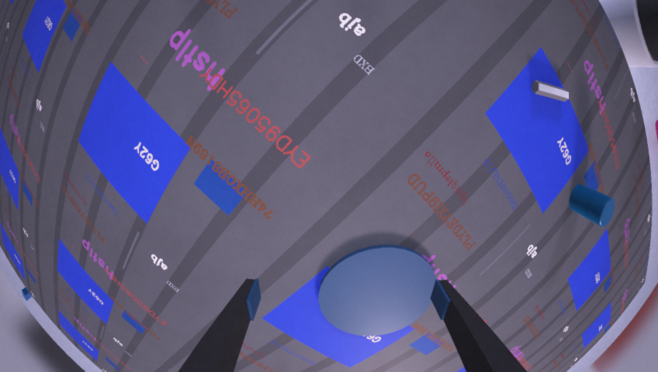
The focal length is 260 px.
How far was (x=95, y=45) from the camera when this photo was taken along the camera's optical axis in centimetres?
11.6

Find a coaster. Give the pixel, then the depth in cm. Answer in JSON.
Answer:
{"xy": [376, 290], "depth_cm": 16.3}

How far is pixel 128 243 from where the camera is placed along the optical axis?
16.3 cm

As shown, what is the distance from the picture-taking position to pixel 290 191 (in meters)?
0.148

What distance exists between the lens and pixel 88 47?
0.116 m

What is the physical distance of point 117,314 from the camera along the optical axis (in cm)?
19.4

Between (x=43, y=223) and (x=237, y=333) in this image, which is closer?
(x=237, y=333)

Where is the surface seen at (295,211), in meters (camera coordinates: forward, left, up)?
(0.151, 0.020, -0.015)

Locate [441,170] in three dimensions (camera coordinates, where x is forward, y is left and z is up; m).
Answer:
(0.142, -0.067, 0.009)

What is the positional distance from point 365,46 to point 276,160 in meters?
0.081

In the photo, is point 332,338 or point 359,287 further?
point 332,338

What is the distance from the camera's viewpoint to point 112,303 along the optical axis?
18.9 cm

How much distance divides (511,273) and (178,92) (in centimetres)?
27.9

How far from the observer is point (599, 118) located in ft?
0.411

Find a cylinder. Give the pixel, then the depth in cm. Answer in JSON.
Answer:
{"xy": [592, 204], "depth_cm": 12.0}

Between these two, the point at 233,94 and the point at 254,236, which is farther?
the point at 254,236

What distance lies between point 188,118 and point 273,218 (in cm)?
8.2

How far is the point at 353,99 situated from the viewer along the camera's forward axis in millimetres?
132

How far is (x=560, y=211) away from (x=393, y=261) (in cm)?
15.4
